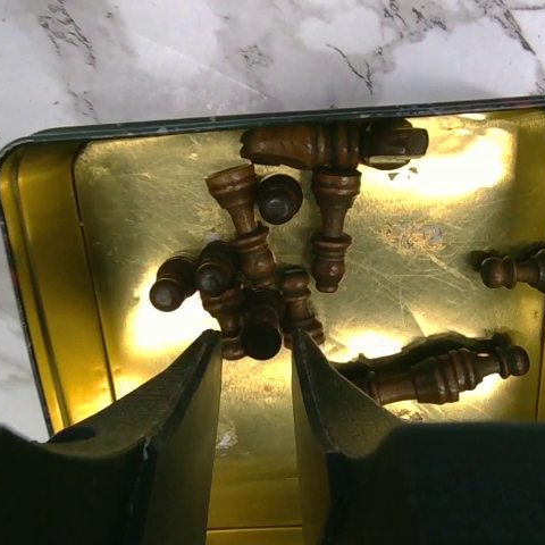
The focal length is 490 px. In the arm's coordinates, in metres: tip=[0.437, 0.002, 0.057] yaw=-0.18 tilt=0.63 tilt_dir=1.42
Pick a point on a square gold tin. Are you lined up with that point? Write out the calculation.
Square gold tin: at (534, 176)
Spot straight below the gripper: (257, 326)
Offset right in the picture ≈ 0.095 m
Offset up in the picture ≈ 0.047 m
Picture right, in the arm's axes = (cos(yaw), sin(yaw)) = (cos(-0.18), sin(-0.18)) = (0.984, -0.179)
Picture up, in the arm's axes = (-sin(yaw), cos(yaw)) = (0.179, 0.984)
Move = offset right × picture right + offset up × picture up = 0.095 × (0.984, -0.179) + 0.047 × (0.179, 0.984) = (0.102, 0.029) m
Goal = tip + move = (0.437, 0.002) + (0.102, 0.029) = (0.539, 0.031) m
Length of the move = √(0.102² + 0.029²) = 0.106 m
Lined up (within 0.02 m)? 0.106 ≥ 0.02, so no
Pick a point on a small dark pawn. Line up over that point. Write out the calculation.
Small dark pawn: at (279, 190)
Spot straight below the gripper: (257, 326)
Offset right in the picture ≈ 0.007 m
Offset up in the picture ≈ 0.044 m
Picture right, in the arm's axes = (cos(yaw), sin(yaw)) = (cos(-0.18), sin(-0.18)) = (0.984, -0.179)
Picture up, in the arm's axes = (-sin(yaw), cos(yaw)) = (0.179, 0.984)
Move = offset right × picture right + offset up × picture up = 0.007 × (0.984, -0.179) + 0.044 × (0.179, 0.984) = (0.015, 0.042) m
Goal = tip + move = (0.437, 0.002) + (0.015, 0.042) = (0.452, 0.044) m
Length of the move = √(0.015² + 0.042²) = 0.045 m
Lined up before moving (within 0.02 m)? 0.045 ≥ 0.02, so no
